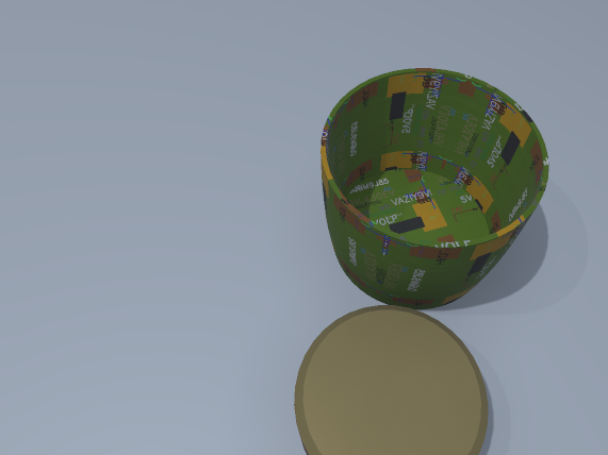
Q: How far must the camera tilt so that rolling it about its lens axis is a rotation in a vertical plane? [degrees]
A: 60
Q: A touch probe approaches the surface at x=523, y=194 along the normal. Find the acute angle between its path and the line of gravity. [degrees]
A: 88
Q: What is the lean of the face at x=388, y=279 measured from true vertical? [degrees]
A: 4
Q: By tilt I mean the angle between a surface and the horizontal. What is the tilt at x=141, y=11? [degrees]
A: 0
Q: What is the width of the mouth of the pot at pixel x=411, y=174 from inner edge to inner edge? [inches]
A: 3.9
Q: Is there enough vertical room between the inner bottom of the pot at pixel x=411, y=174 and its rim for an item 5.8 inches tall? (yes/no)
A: No.
